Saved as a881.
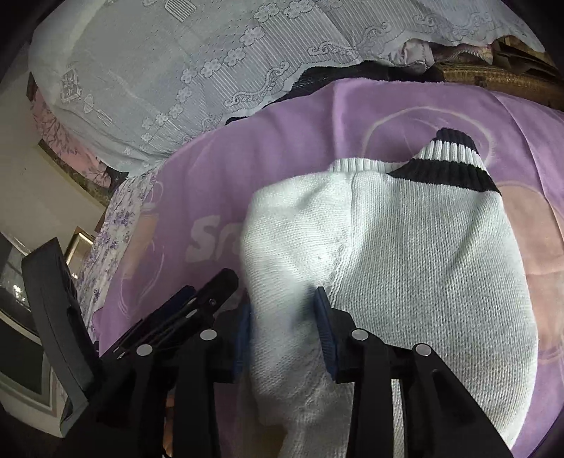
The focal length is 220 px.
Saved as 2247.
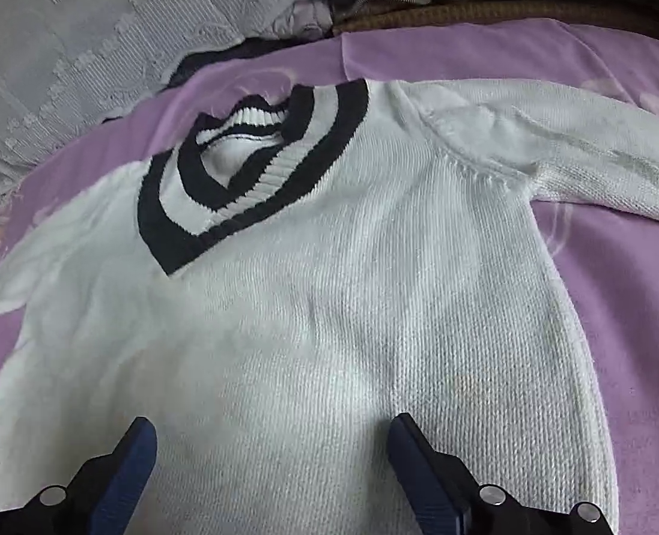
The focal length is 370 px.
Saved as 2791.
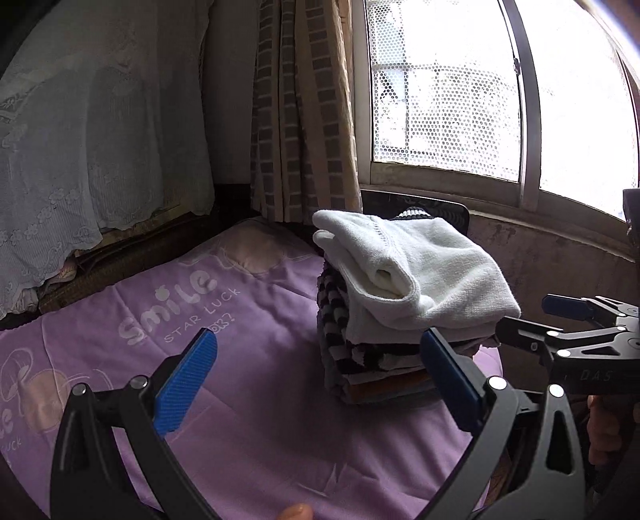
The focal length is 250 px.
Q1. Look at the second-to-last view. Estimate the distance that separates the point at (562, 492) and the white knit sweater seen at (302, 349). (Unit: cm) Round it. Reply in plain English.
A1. That's roughly 10 centimetres.

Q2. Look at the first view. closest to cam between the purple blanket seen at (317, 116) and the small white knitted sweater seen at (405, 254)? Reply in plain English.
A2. the small white knitted sweater

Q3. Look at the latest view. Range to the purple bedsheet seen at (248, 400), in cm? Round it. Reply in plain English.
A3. Close to 25 centimetres.

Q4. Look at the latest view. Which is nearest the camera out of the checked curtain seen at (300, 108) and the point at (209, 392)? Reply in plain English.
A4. Going with the point at (209, 392).

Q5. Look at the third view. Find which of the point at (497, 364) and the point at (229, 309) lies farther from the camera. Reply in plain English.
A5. It would be the point at (229, 309).

